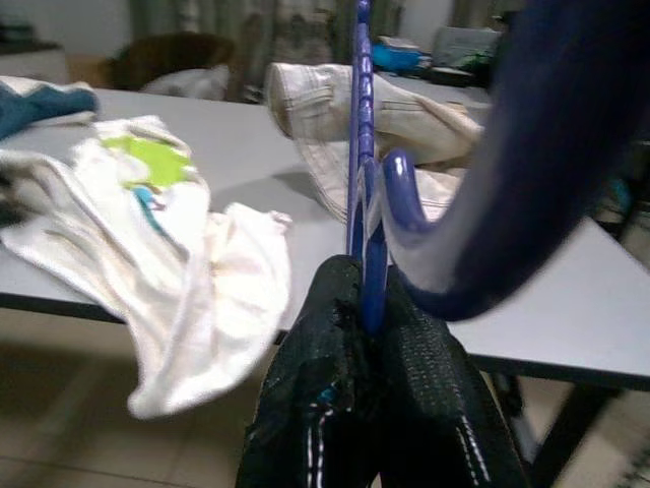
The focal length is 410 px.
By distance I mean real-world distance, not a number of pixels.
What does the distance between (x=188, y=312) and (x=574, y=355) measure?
0.901ft

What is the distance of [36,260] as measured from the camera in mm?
293

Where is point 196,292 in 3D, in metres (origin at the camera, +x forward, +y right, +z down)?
(0.295, -0.095, 0.037)

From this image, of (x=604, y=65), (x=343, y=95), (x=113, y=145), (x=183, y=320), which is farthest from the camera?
(x=113, y=145)

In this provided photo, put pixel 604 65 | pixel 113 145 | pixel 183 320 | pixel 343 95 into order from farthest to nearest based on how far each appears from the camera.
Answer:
pixel 113 145 > pixel 343 95 > pixel 183 320 > pixel 604 65

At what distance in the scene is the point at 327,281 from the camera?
3.05 inches

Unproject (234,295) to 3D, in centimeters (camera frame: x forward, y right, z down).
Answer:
(31.7, -7.2, 4.2)

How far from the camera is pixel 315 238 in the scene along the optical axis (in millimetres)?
401

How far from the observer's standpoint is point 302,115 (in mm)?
407

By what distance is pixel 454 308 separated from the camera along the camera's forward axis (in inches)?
2.38

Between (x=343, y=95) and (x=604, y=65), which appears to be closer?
(x=604, y=65)

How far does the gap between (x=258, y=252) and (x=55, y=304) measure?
0.157 metres

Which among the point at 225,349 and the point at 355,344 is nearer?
the point at 355,344

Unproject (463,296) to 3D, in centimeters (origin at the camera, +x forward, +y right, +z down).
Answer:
(5.9, 2.0, 0.8)

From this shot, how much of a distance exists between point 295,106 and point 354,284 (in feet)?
1.151

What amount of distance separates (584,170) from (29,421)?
1.185 meters

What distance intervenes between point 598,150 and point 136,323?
0.292m

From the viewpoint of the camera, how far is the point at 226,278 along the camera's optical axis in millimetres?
333

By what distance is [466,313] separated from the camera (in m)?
0.060

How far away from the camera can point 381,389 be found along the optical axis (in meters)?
0.061

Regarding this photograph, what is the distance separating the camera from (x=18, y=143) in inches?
21.76
